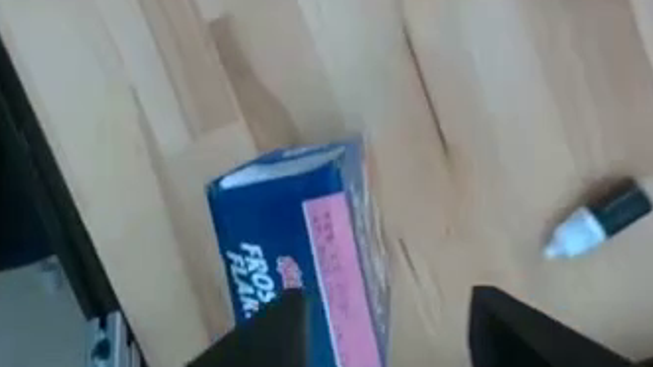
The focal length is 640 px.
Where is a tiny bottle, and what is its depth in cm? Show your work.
Pixel: (596, 220)
Edges: (543, 254), (646, 191)
Size in pixels = sqrt((646 - 543)^2 + (254 - 191)^2) = 121 px
True size: about 5.0 cm
Depth = focal length * true size / size in pixels = 640 * 5.0 / 121 = 26.4 cm
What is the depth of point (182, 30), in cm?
29.7
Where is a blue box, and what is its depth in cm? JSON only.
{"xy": [308, 263], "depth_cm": 18.1}
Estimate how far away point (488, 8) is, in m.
0.279
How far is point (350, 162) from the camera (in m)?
0.212
